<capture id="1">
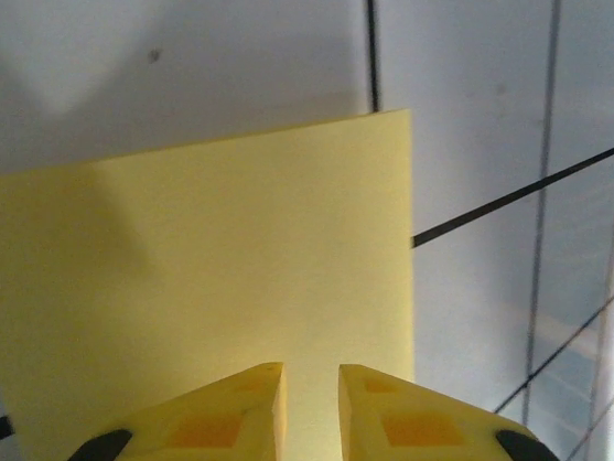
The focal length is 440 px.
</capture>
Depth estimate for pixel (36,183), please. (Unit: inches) About 2.7 in.
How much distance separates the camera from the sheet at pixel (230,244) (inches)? Depth: 3.6 in.
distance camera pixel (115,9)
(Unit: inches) 2.8 in or so.
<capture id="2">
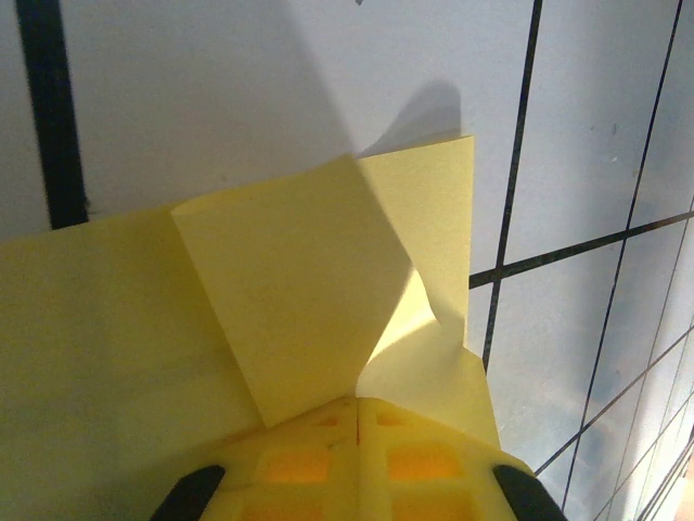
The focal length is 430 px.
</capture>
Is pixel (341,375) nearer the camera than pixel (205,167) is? nope
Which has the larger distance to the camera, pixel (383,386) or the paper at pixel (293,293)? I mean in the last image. That's pixel (383,386).
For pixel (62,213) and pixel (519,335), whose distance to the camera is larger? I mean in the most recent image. The more distant is pixel (519,335).
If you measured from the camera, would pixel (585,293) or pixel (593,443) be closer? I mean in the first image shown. It's pixel (585,293).
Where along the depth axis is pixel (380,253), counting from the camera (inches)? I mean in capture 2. Roughly 3.3 in.
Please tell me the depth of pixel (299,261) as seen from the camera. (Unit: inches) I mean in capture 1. I'd estimate 4.1 in.
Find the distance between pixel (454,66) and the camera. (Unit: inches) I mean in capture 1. Around 5.1 in.
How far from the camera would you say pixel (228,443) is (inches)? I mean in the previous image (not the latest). Estimated at 2.9 in.
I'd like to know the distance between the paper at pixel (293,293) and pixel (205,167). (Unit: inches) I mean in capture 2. The distance is about 1.0 in.
